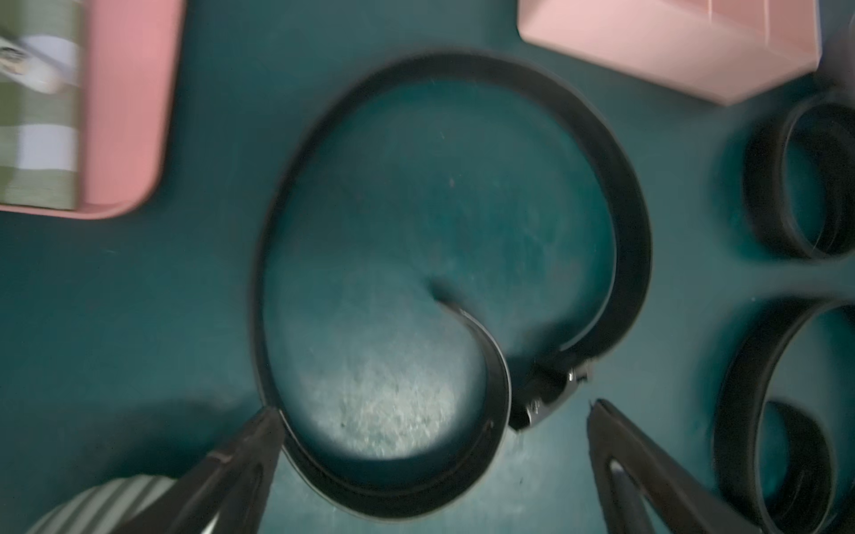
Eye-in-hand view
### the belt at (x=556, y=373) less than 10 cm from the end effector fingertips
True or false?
false

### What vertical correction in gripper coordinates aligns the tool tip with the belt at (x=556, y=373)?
down by 8.5 cm

